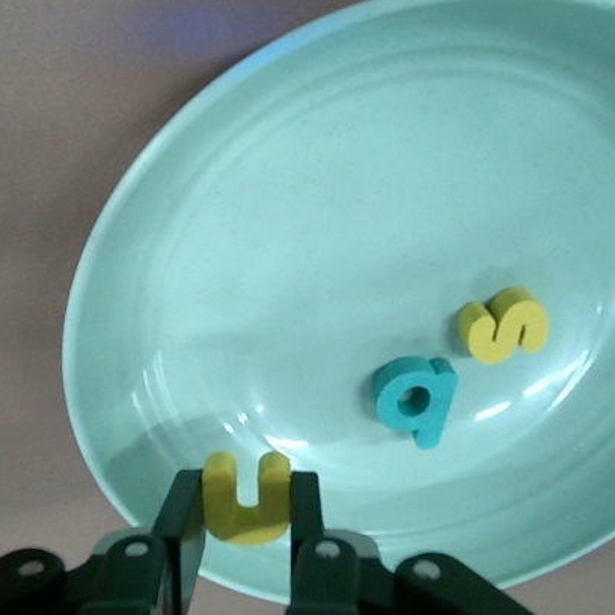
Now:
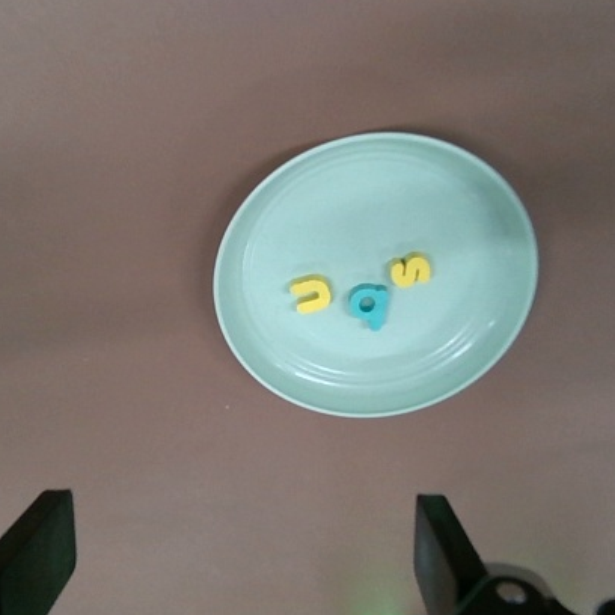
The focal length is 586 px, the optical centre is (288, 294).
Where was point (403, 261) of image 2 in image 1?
[491, 310]
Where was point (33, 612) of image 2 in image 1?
on the gripper
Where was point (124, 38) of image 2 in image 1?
out of view
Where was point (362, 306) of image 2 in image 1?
[403, 405]
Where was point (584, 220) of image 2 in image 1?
out of view
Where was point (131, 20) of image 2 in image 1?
out of view
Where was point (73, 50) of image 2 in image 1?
out of view
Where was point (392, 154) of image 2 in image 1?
[488, 59]
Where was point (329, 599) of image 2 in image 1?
out of view
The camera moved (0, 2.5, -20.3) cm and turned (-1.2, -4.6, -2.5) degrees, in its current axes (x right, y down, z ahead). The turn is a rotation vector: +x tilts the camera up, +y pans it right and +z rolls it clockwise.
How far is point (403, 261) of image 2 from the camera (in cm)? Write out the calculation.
Match in image 1: (491, 310)
Lens distortion: small
Corrected for the turn = (491, 310) rotated by (1.2, 4.6, 2.5) degrees = (545, 308)
Parallax in x = 545 - 403 = 142 px
Pixels from centre = 545 - 288 = 257 px
Depth = (focal length · move right - pixels from centre · move ahead) / parallax = (586 · 0 - 257 · (-20.3)) / 142 = (0 - (-5217.1)) / 142 = 5217.1 / 142 = 36.7 cm
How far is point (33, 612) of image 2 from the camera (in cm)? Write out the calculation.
Match in image 1: it moves with the camera, so can't triangulate
Estimated depth ≈ 12.6 cm
